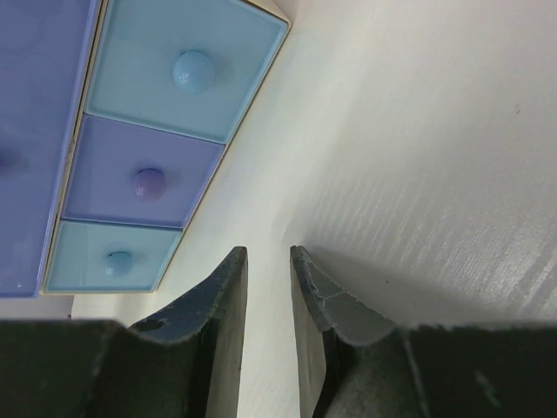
If I'm looking through this camera, how far away is the blue drawer near (142, 167)?
a) 574 mm
b) 348 mm
c) 211 mm
c
Judging by the image, how wide do you think the blue drawer near (142, 167) is?
a) 34 mm
b) 75 mm
c) 50 mm
b
